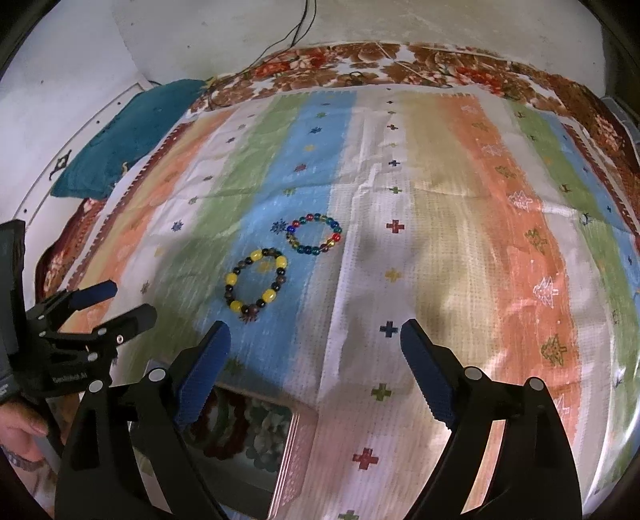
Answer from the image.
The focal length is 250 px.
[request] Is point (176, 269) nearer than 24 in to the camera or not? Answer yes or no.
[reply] Yes
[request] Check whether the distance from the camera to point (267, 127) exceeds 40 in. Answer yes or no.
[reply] No
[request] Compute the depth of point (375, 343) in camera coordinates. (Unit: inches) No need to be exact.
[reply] About 8 in
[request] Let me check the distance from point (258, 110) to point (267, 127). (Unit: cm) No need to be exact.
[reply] About 13 cm
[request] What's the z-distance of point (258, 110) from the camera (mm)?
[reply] About 533 mm
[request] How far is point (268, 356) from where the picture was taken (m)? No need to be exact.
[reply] About 0.22 m
